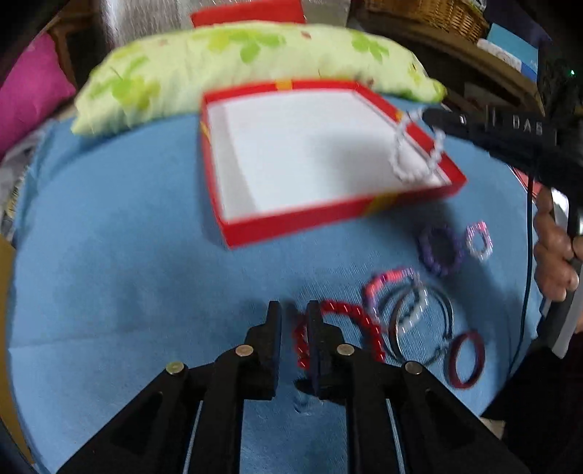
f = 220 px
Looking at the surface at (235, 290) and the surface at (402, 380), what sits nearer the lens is the surface at (402, 380).
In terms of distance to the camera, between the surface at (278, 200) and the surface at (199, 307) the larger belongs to the surface at (278, 200).
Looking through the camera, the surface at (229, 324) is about 135 mm away.
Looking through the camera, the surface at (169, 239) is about 163 mm away.
